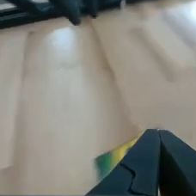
1. Tell me the distance between the spot at (31, 181) and the spot at (58, 194).
A. 0.03 metres
B. 0.06 metres
C. 0.10 metres
D. 0.17 metres
A
2. Tell me the distance between the spot at (172, 195) and the spot at (119, 83).
A. 0.32 metres
B. 0.49 metres
A
3. Tell me the distance between the spot at (53, 74) and the spot at (75, 76).
A. 0.04 metres
B. 0.07 metres
A
4. Can you tell how far the spot at (119, 83) is from the camera?
A. 0.05 metres
B. 0.09 metres
C. 0.40 metres
D. 0.19 metres
C
5. the camera and the spot at (31, 181) less than 0.1 metres apart?
A. Yes
B. No
B
6. How far away does the spot at (75, 76) sit from the point where this was shot?
A. 2.41 metres
B. 1.36 metres
C. 0.77 metres
D. 0.43 metres
D
7. Depth-wise, the spot at (44, 41) or the spot at (53, 74): which comes first?
A. the spot at (53, 74)
B. the spot at (44, 41)
A
